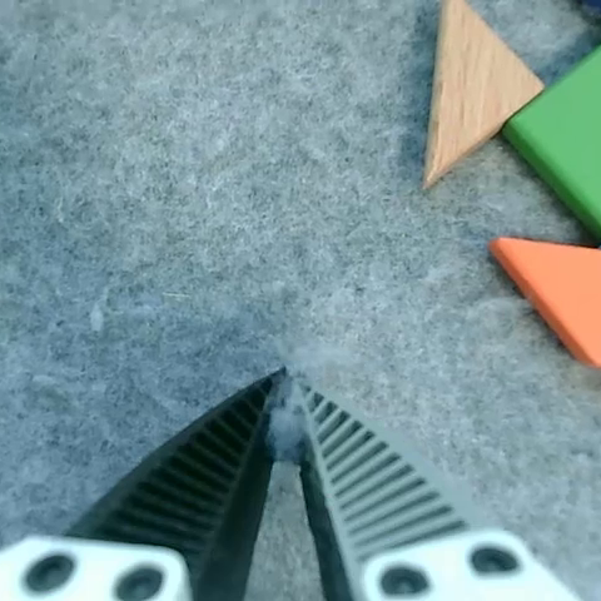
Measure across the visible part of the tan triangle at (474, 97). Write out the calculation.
Real span: about 2.0 cm
Endpoints: (432, 93), (525, 103)
Span in the image = sqrt((525 - 432)^2 + (103 - 93)^2) = 94 px
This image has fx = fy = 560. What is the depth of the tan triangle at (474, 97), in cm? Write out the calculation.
Depth = focal length * real span / span in the image = 560 * 2.0 / 94 = 11.9 cm
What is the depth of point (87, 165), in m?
0.144
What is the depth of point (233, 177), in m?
0.140
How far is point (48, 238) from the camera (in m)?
0.144
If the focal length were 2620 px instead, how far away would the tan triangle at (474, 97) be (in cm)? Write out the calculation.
Depth = focal length * real span / span in the image = 2620 * 2.0 / 94 = 55.7 cm
